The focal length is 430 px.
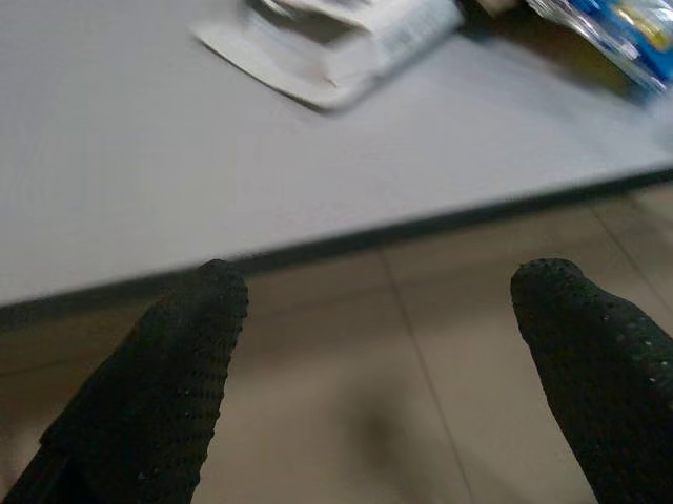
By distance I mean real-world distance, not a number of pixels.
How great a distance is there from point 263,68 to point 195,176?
66 mm

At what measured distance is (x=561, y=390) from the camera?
0.258ft

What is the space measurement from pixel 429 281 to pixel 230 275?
85.0 centimetres

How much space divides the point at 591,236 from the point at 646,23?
898mm

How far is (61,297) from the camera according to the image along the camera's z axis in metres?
0.141

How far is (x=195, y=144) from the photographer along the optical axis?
17.3 cm

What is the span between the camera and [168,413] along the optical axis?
63mm

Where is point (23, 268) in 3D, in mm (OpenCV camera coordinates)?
(-106, 5, 143)

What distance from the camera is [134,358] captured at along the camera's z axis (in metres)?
0.063

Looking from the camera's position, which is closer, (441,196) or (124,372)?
(124,372)

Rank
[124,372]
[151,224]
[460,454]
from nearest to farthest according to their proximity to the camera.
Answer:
1. [124,372]
2. [151,224]
3. [460,454]

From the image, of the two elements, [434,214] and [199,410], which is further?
[434,214]

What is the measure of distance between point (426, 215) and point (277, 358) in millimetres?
745

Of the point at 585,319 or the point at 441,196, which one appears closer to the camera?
the point at 585,319

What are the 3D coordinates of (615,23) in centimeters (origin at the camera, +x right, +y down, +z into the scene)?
(11.4, -9.5, 17.6)

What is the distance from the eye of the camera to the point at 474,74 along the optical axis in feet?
0.638

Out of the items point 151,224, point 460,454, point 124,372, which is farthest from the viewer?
point 460,454

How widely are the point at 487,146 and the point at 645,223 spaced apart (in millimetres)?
1027

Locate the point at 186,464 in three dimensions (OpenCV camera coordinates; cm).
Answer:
(-2.4, 3.4, 6.8)

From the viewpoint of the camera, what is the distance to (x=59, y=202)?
0.158m

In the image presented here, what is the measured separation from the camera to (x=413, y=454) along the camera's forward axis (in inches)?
30.90

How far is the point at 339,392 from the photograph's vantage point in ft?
2.702

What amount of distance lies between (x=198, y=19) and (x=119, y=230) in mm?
129
